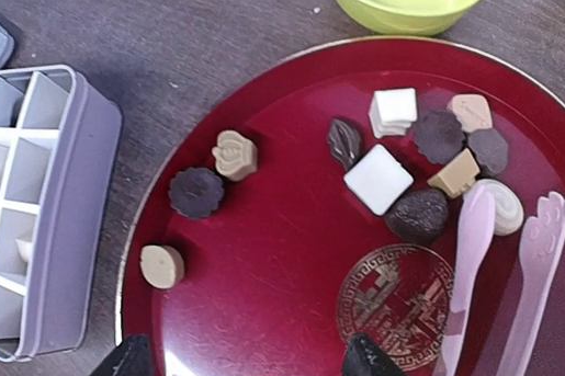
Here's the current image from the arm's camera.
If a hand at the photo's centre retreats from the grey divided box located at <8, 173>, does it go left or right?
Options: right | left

right

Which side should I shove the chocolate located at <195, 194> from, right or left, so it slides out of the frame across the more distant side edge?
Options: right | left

left

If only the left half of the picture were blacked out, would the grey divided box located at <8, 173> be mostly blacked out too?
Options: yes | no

yes

